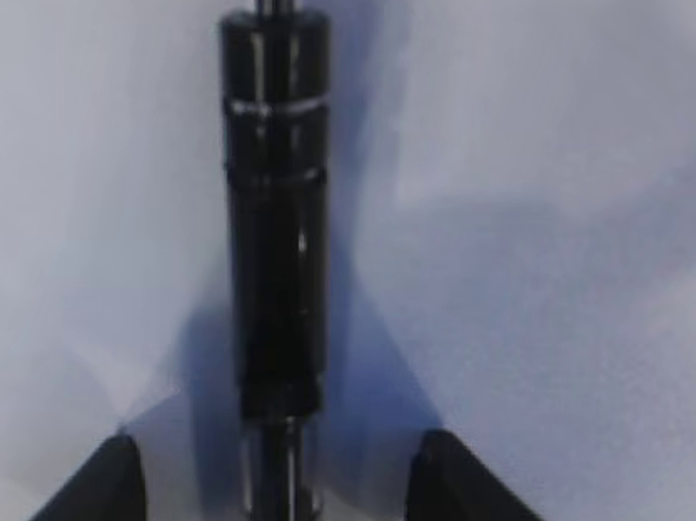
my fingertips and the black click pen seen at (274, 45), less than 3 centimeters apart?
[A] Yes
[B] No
[B] No
